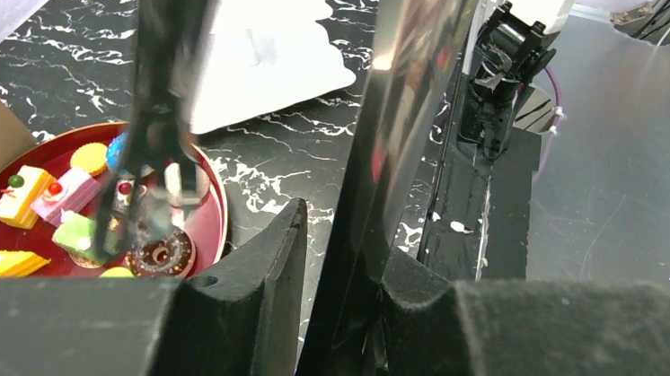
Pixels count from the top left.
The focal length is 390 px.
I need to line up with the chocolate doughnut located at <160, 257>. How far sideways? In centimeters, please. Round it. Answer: Measured left/right from the fingertips, the chocolate doughnut located at <160, 257> sits 18cm to the left.
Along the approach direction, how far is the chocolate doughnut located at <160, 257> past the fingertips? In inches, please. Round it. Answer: The forward offset of the chocolate doughnut located at <160, 257> from the gripper's fingertips along the tool axis is 4in.
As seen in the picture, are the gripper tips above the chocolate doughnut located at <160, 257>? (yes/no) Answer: Yes.
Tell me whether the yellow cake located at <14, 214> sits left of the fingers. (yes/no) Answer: yes
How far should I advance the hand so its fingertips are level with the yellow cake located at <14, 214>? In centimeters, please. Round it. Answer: Along where the gripper points, the separation between its tips and the yellow cake located at <14, 214> is 15cm.
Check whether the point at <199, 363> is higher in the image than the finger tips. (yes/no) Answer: No.
